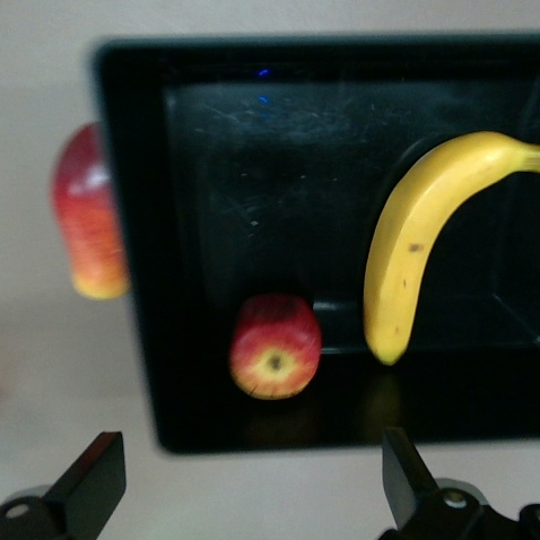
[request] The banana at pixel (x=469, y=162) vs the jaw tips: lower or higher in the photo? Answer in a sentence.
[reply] The banana at pixel (x=469, y=162) is higher in the photo.
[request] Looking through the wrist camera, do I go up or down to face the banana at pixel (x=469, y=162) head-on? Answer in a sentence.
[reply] In this camera frame, the fingers aim at the banana once they move up.
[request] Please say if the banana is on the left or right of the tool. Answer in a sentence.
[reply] To reach the banana, the hand has to go right.
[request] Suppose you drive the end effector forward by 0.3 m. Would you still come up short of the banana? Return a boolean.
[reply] false
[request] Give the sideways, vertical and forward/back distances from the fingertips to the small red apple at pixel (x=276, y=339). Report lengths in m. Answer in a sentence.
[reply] The TCP reaches the small red apple at pixel (x=276, y=339) after a tool-frame translation of 0.005 m to the right, 0.007 m up and 0.130 m forward.
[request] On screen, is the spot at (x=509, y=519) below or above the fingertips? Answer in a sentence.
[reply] In the photo, the spot at (x=509, y=519) is below the fingertips.
